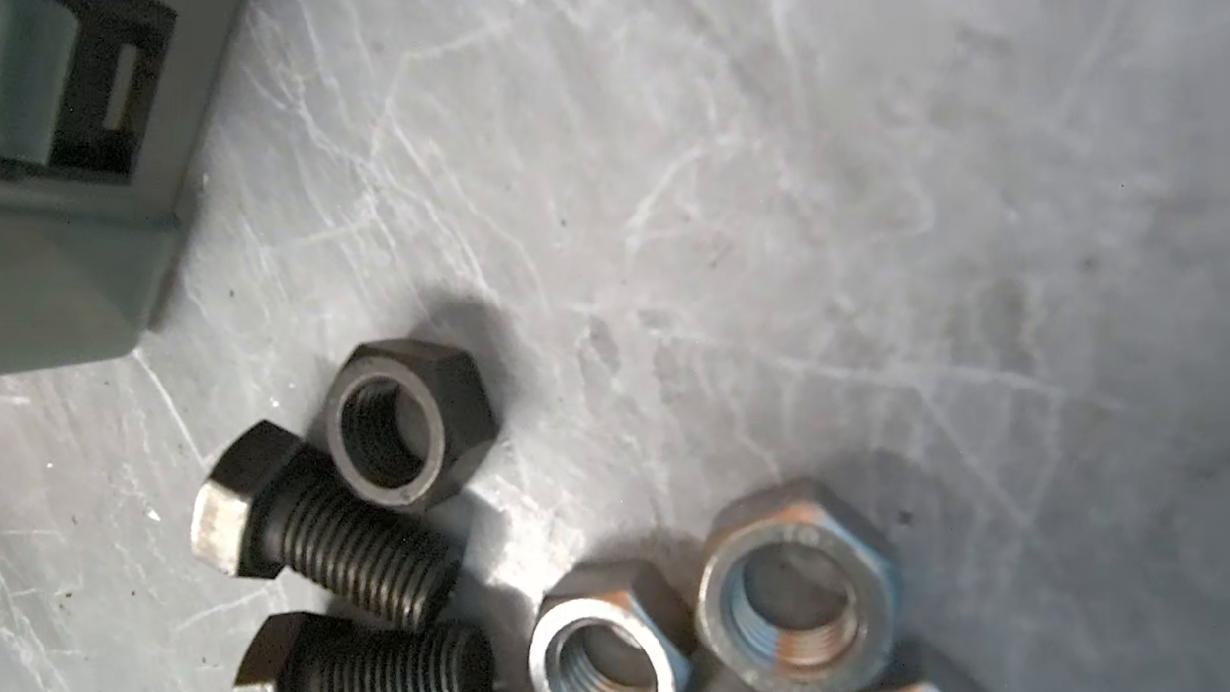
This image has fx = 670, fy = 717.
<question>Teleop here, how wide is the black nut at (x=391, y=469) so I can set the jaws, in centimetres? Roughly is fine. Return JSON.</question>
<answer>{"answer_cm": 3}</answer>
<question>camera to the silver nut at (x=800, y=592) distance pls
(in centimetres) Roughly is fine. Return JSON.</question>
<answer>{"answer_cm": 9}</answer>
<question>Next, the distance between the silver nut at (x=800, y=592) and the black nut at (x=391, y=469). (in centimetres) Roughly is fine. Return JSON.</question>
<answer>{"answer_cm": 7}</answer>
